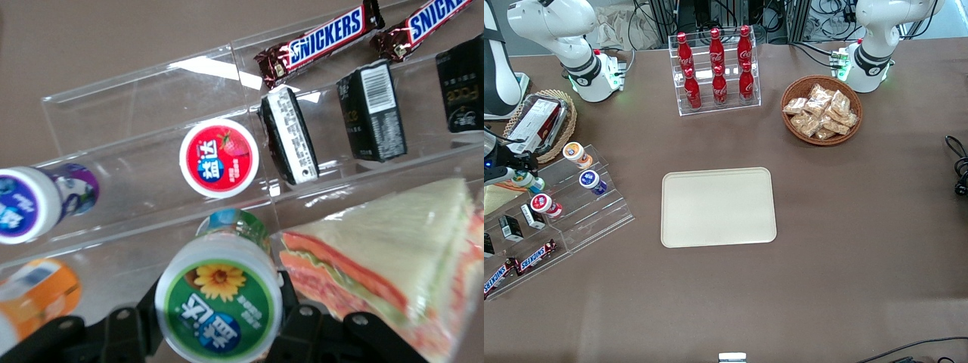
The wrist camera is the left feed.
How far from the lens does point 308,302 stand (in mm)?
115

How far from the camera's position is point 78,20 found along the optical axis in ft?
1.154

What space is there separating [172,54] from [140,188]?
0.555ft

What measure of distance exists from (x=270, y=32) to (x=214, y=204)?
0.721ft

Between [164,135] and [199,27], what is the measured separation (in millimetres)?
136

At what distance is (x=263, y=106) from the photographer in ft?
0.739

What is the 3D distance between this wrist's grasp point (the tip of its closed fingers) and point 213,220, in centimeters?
3.5

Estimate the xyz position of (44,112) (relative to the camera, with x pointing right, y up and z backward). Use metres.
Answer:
(-0.253, 0.088, -0.365)

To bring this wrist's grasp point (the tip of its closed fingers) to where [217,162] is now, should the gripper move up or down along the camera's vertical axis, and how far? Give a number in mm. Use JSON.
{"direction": "up", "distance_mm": 67}

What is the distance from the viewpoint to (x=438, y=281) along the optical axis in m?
0.134

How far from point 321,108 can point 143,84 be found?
21.9 centimetres

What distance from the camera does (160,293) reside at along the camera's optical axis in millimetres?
118

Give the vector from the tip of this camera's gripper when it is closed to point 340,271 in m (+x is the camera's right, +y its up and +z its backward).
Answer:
(0.062, 0.004, -0.004)

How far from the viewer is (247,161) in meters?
0.199

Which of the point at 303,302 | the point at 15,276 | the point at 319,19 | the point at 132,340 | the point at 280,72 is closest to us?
the point at 132,340

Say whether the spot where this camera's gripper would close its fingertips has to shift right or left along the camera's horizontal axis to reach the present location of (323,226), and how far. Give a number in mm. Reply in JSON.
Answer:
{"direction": "right", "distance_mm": 62}

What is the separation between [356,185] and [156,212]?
0.251m

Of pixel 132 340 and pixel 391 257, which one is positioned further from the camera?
pixel 391 257

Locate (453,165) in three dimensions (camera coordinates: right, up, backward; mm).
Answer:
(248, 20, -344)

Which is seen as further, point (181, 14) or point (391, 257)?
point (181, 14)

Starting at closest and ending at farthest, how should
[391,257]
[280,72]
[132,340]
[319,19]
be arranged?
[132,340], [391,257], [280,72], [319,19]

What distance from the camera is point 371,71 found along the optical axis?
21.5 centimetres

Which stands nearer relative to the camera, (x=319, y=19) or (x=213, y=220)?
(x=213, y=220)

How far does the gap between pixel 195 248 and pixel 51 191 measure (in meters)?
0.155

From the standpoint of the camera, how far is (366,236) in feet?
0.551

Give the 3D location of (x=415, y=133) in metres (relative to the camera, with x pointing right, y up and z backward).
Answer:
(0.204, 0.058, -0.347)

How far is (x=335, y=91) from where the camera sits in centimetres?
34.9
